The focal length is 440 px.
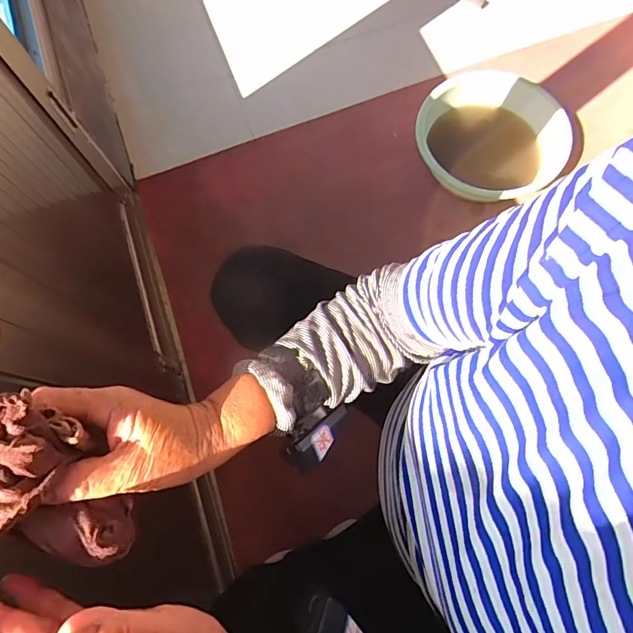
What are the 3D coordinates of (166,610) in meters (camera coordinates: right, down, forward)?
(-0.082, 0.161, 0.238)

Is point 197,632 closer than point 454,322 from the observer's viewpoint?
Yes

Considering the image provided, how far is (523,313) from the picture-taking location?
0.889ft

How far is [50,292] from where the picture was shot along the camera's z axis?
0.595m

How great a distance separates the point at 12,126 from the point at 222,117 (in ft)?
3.180

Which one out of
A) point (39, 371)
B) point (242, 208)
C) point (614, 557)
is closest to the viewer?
point (614, 557)

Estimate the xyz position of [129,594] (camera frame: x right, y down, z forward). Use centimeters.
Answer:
(-32.5, 48.2, 75.7)

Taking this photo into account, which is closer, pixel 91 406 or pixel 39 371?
pixel 91 406

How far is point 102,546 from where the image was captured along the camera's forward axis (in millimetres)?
270

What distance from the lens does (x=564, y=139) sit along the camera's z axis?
1.096 metres

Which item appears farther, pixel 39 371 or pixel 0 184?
pixel 0 184

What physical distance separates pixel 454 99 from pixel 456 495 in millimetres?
1130

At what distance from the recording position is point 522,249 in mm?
278

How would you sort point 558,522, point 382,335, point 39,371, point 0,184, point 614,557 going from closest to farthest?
point 614,557
point 558,522
point 382,335
point 39,371
point 0,184

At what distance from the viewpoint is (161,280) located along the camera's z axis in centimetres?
114.8

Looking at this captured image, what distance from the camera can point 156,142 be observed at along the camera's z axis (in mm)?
1781

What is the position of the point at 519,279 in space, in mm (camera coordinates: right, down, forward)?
(126, -23, 270)

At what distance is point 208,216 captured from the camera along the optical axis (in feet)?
3.577

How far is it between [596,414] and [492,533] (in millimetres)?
115

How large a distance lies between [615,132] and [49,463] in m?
1.560

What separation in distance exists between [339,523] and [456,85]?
1.126 metres

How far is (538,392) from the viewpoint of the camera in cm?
25.7

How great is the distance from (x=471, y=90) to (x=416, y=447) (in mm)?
1100
